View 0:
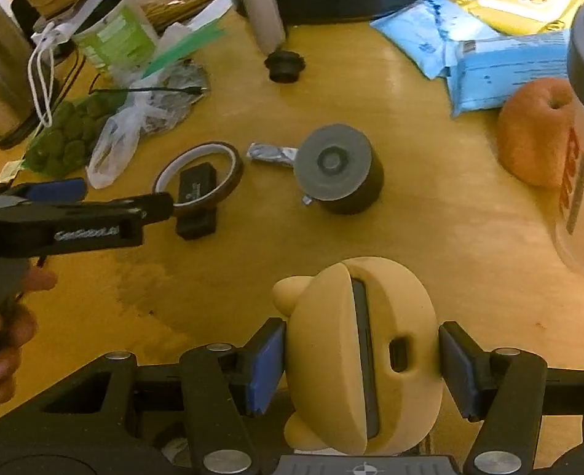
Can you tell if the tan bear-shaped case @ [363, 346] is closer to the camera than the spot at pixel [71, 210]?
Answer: Yes
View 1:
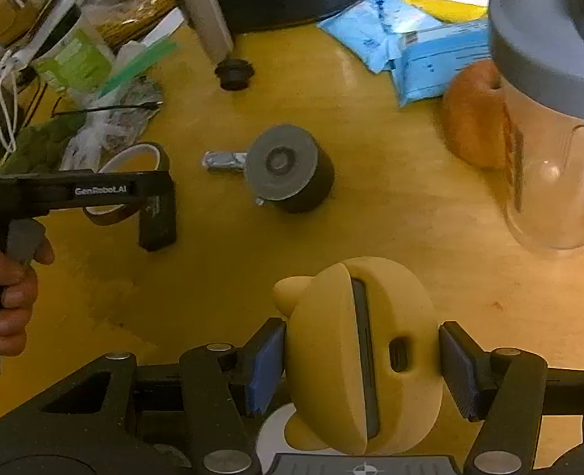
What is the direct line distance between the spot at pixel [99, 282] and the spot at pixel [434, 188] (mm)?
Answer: 305
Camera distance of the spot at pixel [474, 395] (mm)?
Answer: 89
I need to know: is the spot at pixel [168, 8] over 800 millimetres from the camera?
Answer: No
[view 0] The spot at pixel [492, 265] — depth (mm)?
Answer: 286
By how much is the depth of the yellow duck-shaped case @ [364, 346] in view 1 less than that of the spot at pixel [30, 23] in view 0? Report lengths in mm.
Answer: 497
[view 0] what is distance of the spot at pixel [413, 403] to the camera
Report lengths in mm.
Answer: 115
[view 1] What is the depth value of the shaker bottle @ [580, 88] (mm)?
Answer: 132
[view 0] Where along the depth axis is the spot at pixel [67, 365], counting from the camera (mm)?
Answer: 379
